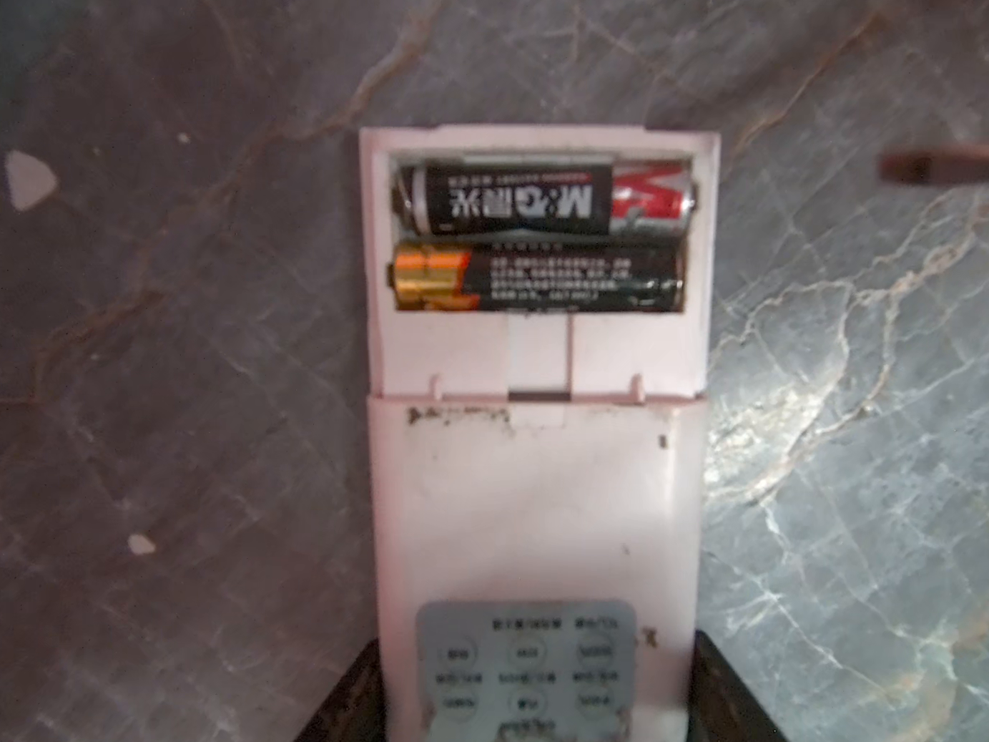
What's the depth to the white remote control at x=538, y=496?
roughly 7.3 centimeters
Self-check: in my camera frame, up or down to aim at the white remote control at x=538, y=496?
up
